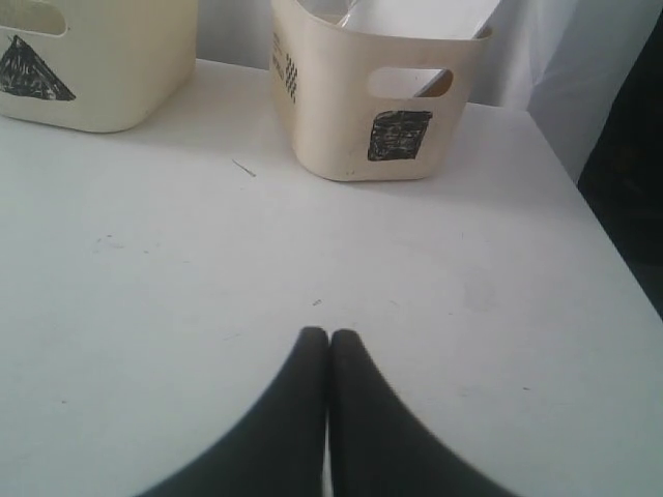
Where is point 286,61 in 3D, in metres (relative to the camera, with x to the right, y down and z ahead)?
(-0.042, -0.160, 0.490)

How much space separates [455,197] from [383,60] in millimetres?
156

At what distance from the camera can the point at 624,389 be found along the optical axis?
1.100 feet

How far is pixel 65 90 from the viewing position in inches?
18.78

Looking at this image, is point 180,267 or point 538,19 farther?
point 538,19

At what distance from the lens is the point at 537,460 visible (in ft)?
0.945

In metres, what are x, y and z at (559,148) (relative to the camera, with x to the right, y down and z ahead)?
(0.375, -0.131, 0.840)

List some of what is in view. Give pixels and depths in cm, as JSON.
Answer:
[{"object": "square bin", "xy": [352, 103], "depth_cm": 45.2}]

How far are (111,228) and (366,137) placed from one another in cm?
23.2

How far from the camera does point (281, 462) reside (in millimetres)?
66

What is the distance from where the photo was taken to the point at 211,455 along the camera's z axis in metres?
0.067

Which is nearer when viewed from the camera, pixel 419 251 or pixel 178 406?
pixel 178 406

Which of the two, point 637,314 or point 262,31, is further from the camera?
point 262,31

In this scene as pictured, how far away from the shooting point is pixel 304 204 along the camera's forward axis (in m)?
0.459

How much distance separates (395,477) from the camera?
0.204 ft

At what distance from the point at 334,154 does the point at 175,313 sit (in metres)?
0.223

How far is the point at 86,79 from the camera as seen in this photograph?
0.470 meters

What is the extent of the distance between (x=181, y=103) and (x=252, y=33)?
0.221 meters
